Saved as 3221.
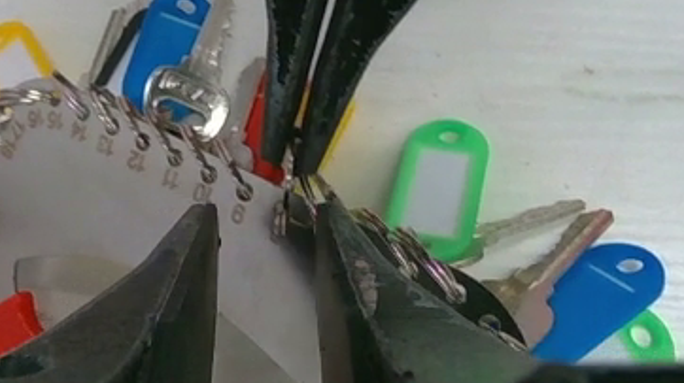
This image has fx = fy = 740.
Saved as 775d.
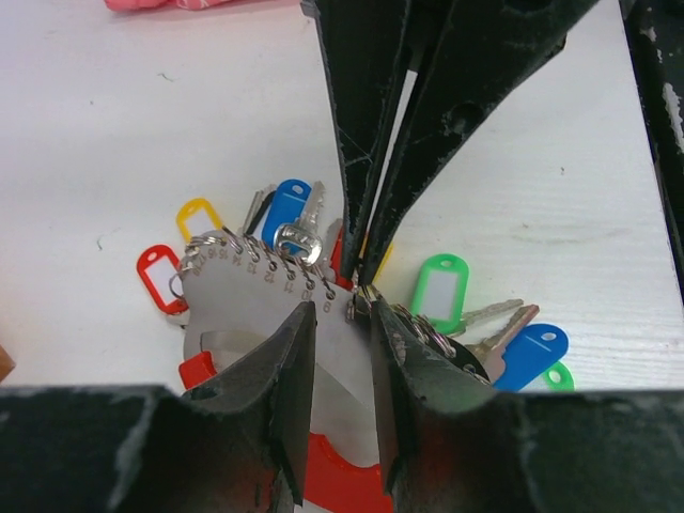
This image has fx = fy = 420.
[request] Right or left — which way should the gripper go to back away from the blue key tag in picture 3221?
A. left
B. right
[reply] A
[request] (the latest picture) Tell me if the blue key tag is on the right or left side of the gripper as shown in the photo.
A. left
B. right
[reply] B
